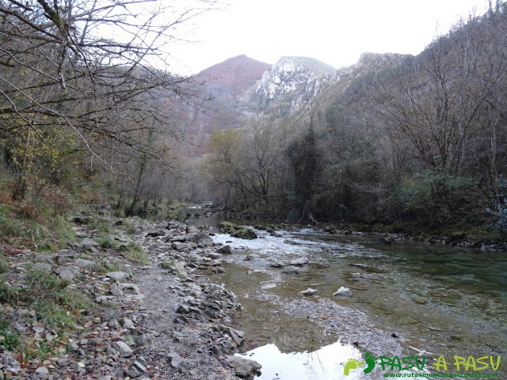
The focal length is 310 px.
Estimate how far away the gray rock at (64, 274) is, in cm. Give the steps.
Opposite edges: (55, 272), (73, 272)
True span ≈ 24.3 cm
Span in pixels = 73 - 55 = 18 px
Distance from the camera = focal length × true span / span in pixels = 310 × 24.3 / 18 = 418.5 cm
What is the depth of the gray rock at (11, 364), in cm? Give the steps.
Opposite edges: (0, 365), (20, 365)
True span ≈ 15.5 cm
Span in pixels = 20 - 0 = 20 px
Distance from the camera = focal length × true span / span in pixels = 310 × 15.5 / 20 = 240.2 cm
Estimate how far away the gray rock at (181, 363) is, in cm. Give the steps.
Opposite edges: (167, 355), (194, 368)
True span ≈ 31.0 cm
Span in pixels = √((194 - 167)² + (368 - 355)²) = 30 px
Distance from the camera = focal length × true span / span in pixels = 310 × 31.0 / 30 = 320.3 cm
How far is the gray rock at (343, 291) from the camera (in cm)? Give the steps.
Opposite edges: (332, 294), (352, 294)
True span ≈ 41.1 cm
Span in pixels = 352 - 332 = 20 px
Distance from the camera = focal length × true span / span in pixels = 310 × 41.1 / 20 = 637.0 cm
